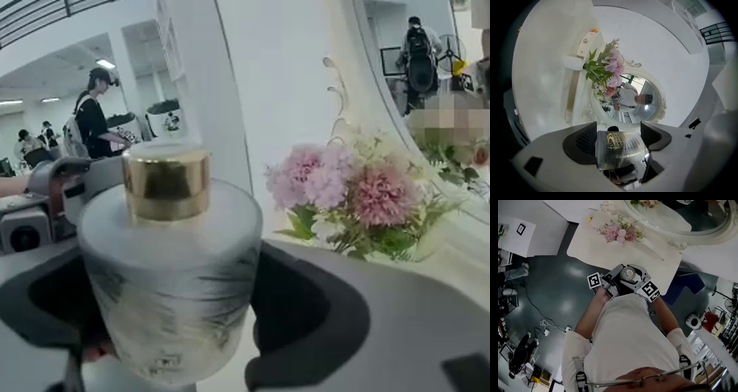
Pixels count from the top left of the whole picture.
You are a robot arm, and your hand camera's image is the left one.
Depth of the bottle at pixel (167,283) from the viewer? 57 millimetres
Measure how far pixel (271,41) and pixel (315,50) are from each other. 208 millimetres
What's the depth of pixel (305,7) in this frame? 326 millimetres
Quick one: depth of pixel (319,86)? 420 millimetres
camera to pixel (271,41) distance pls 503 millimetres
Check whether the distance from the camera to pixel (160,50) is below 2000 millimetres. Write 1 for yes and 0 for no. 0
